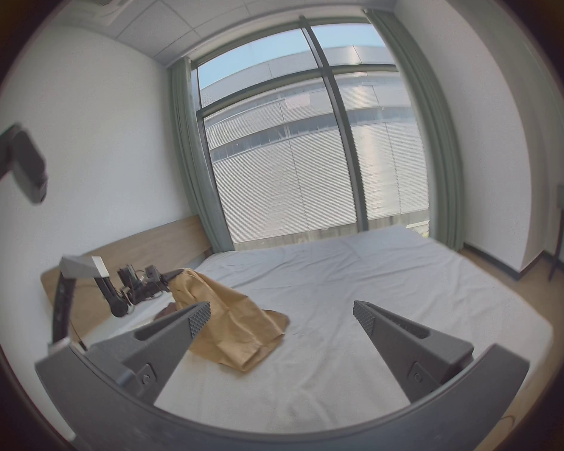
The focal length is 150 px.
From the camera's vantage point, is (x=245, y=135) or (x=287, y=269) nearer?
(x=287, y=269)

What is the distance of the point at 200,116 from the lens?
1459mm

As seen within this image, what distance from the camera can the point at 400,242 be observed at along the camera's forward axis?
2.956 feet

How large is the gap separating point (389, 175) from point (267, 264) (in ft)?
4.368

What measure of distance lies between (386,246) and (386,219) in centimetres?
50.8

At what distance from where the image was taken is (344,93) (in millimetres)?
1131

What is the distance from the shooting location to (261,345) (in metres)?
0.436

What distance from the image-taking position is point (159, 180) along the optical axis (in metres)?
1.197

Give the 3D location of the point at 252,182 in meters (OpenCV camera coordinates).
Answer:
(-0.304, -0.445, 1.551)

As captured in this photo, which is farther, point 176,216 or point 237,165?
point 237,165

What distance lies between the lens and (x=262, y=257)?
1.290 m

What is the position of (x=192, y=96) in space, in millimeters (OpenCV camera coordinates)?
(-1002, -1457, 1264)

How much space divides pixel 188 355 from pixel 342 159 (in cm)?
175.5

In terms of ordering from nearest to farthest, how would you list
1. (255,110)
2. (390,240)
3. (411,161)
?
1. (390,240)
2. (411,161)
3. (255,110)

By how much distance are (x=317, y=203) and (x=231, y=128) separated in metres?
1.231

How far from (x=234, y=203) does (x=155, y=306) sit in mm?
1200

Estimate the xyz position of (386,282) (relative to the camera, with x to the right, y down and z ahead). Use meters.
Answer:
(0.483, 0.261, 0.605)

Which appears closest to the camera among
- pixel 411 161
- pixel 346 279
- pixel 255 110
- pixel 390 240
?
pixel 346 279

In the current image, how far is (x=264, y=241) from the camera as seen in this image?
65.10 inches

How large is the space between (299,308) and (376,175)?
1.286 meters

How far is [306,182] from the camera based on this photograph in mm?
1464

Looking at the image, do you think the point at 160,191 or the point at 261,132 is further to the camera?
the point at 261,132

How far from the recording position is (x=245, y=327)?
1.667 ft
